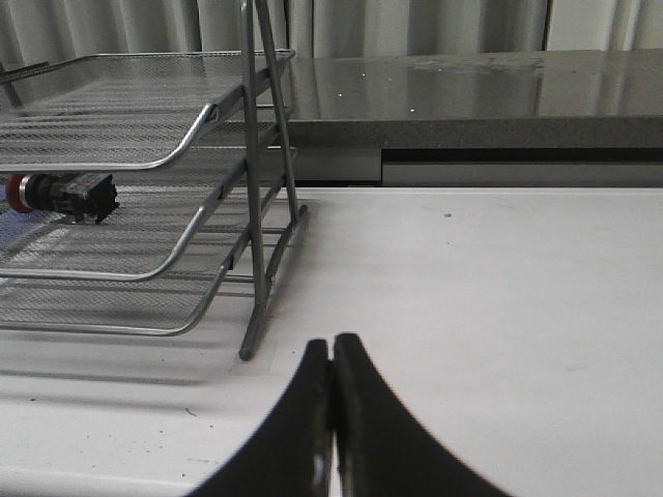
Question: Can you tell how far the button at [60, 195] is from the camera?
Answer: I'd say 15.5 inches.

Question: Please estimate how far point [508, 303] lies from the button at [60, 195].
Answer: Looks like 14.8 inches.

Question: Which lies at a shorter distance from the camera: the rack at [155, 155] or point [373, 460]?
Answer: Point [373, 460] is closest.

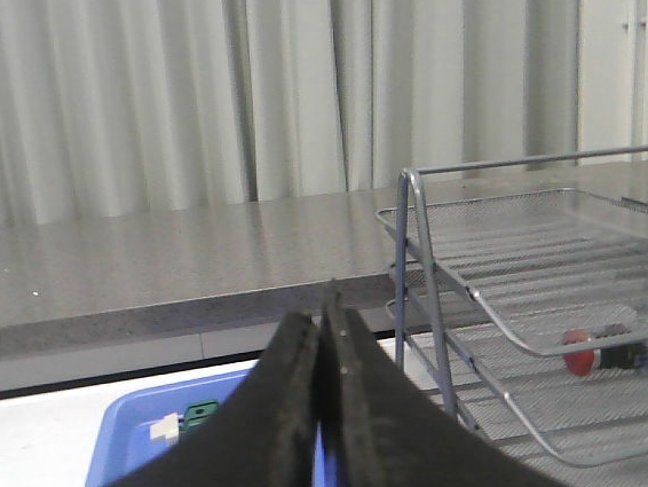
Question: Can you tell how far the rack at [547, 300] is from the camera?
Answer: I'd say 19.9 inches.

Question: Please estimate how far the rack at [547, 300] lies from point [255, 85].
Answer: Looks like 32.5 inches.

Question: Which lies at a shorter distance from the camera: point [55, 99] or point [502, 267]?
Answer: Point [502, 267] is closest.

